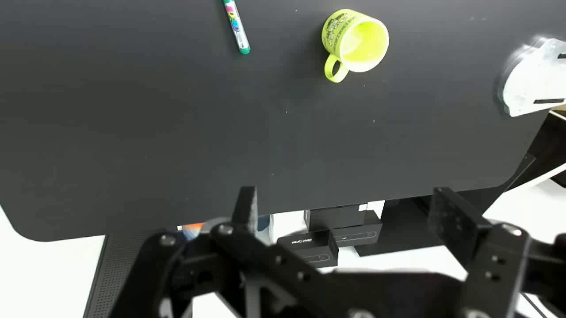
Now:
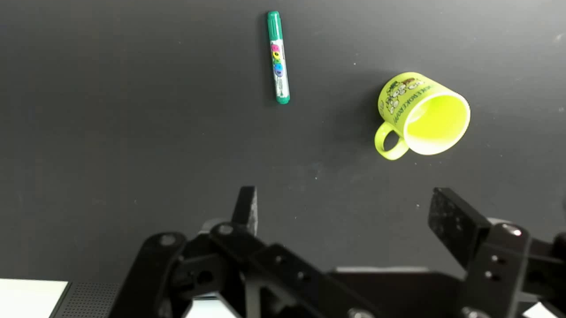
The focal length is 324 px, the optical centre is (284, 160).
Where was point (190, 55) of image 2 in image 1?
[164, 27]
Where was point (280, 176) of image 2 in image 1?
[257, 115]
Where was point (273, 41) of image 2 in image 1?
[227, 4]
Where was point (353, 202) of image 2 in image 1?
[321, 128]
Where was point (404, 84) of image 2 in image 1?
[337, 19]
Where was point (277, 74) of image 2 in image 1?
[236, 30]
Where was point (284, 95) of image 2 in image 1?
[245, 46]
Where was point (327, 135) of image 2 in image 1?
[287, 74]
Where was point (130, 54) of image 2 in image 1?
[117, 35]
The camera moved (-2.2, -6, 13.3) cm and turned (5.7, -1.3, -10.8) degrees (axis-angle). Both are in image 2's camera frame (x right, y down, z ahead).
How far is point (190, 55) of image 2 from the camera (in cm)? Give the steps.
In image 1: (164, 27)
Lens distortion: small
With the camera's turn undone = (164, 27) rotated by (-5.7, 1.3, 10.8) degrees = (199, 46)
Parallax in x = 199 - 190 = 9 px, too small to triangulate
Depth by eye ≈ 42.7 cm
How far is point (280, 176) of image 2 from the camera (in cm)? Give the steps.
In image 1: (257, 115)
Lens distortion: small
With the camera's turn undone = (257, 115) rotated by (-5.7, 1.3, 10.8) degrees = (270, 144)
Parallax in y = 144 - 176 = -32 px
Pixels from centre = 144 - 160 = -16 px
Depth = (focal length × move down - pixels from centre × move ahead) / parallax = (324 × (-6) - (-16) × 13.3) / (-32) = (-1944 - (-212.8)) / (-32) = -1731.2 / (-32) = 54.1 cm
